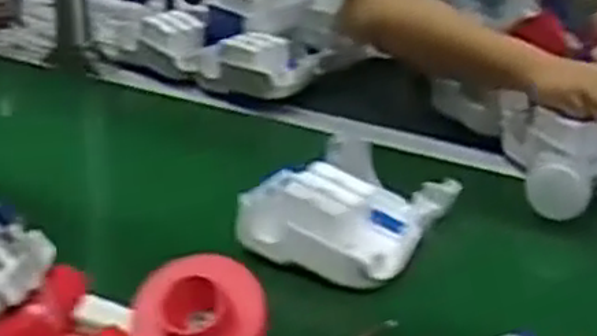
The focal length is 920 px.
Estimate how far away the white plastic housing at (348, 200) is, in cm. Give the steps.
Endpoints: (243, 192), (406, 267)
True span ≈ 16.3 cm
Span in pixels = sqrt((406 - 243)^2 + (267 - 192)^2) = 179 px
Distance = focal length * true span / span in pixels = 920 * 16.3 / 179 = 83.8 cm
